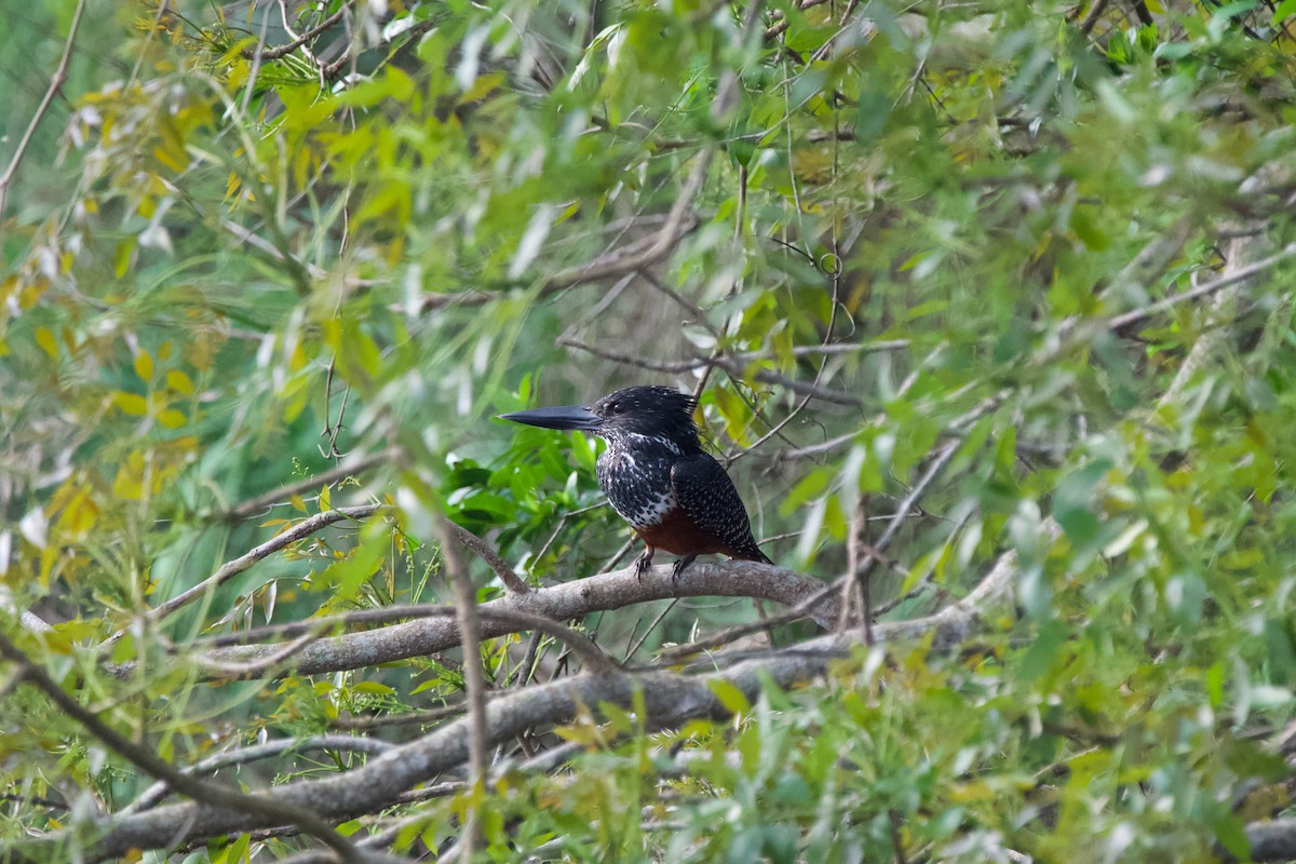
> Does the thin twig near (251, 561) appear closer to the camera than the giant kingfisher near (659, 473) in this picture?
yep
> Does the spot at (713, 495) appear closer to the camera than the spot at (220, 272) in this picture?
nope
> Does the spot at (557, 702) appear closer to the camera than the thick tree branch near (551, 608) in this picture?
yep
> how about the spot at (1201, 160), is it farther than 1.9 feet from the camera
yep
